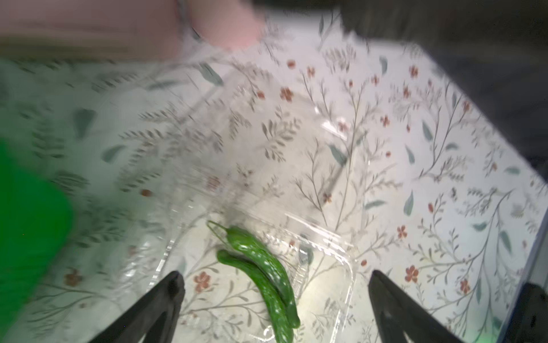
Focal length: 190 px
How far ahead of the fingertips, along the gripper's axis, is the small green pepper seen at x=244, y=243? Give it in metres. Round it.
Answer: 0.07 m
Align with the small green pepper seen at x=244, y=243: left or right?
Answer: left
